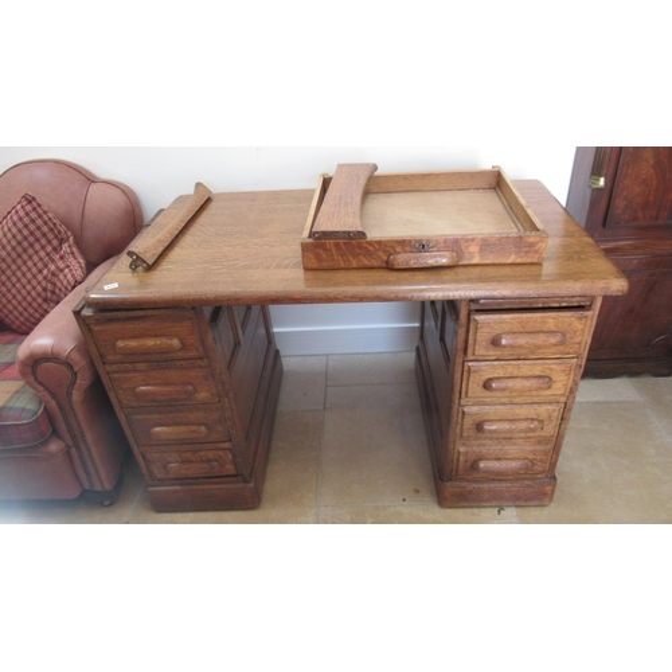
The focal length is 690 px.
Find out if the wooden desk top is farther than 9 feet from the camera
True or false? false
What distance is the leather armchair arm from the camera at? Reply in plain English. The depth is 6.1 feet.
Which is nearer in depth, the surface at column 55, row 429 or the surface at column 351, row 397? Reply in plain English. The surface at column 55, row 429 is closer.
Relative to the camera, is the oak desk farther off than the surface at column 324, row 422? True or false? false
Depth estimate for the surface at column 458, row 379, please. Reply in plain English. It's 5.9 feet away.
